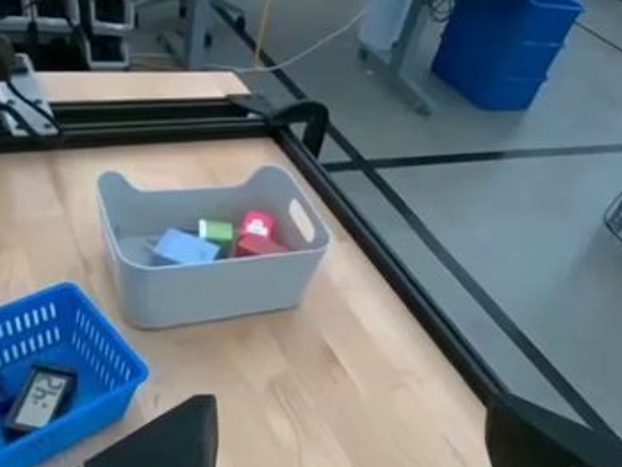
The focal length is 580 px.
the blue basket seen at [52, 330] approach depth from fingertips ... 336 millimeters
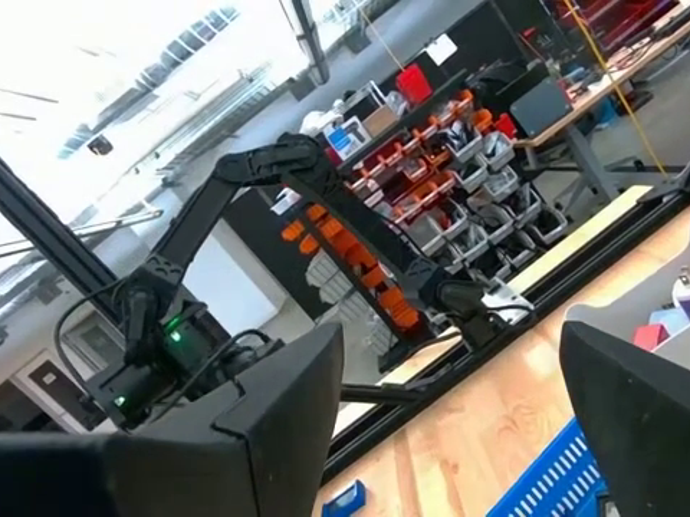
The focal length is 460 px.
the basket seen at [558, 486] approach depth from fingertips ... 197 millimeters
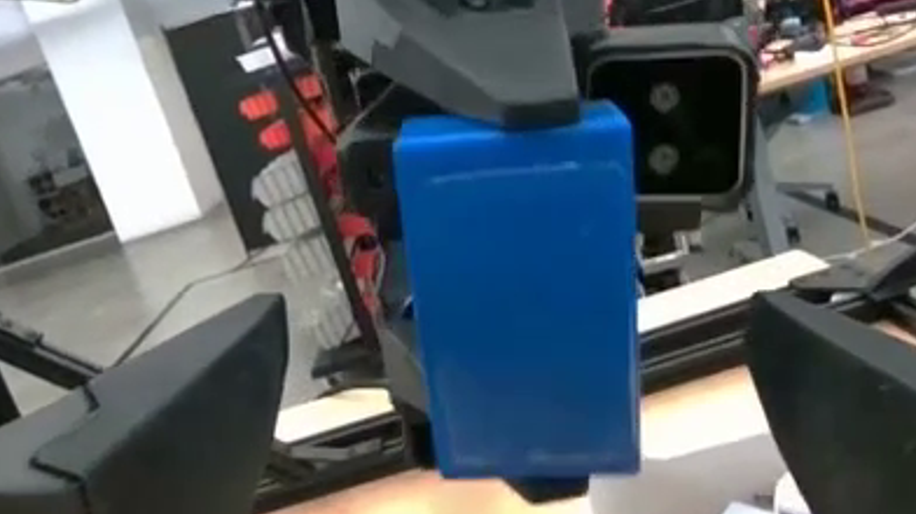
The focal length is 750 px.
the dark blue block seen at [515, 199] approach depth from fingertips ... 9 millimeters
